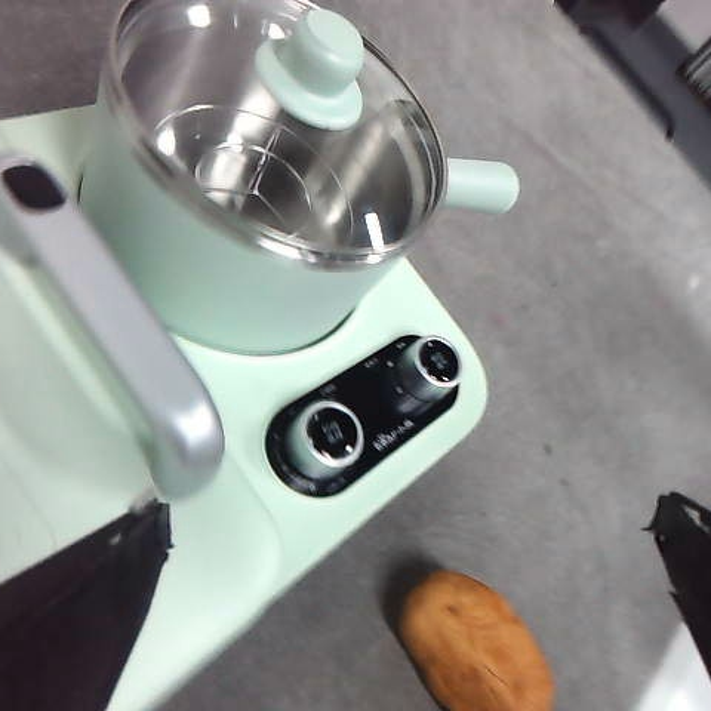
- fingers-to-lid at (299, 102) vertical offset, gripper frame: up: 7 cm
- the knob at (325, 436) left or right of hand: left
- TCP to the appliance at (74, 414) along tool axis: 12 cm
- the lid at (299, 102) forward offset from the fingertips along the gripper's pointing direction: 20 cm
- the knob at (325, 436) depth estimate: 32 cm
